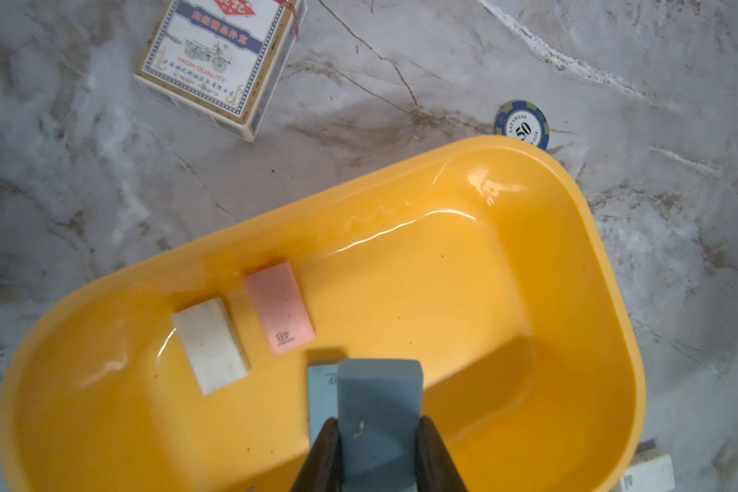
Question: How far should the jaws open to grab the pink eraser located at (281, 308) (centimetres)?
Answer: Around 2.4 centimetres

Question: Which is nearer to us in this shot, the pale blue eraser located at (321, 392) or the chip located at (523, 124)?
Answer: The pale blue eraser

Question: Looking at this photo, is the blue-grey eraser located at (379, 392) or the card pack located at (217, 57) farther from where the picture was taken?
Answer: The card pack

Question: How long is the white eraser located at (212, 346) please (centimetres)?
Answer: Around 4.4 centimetres

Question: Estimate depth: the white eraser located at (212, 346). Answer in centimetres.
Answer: Around 15.4 centimetres

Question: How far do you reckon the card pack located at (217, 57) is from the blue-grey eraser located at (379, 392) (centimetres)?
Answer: Around 17.4 centimetres

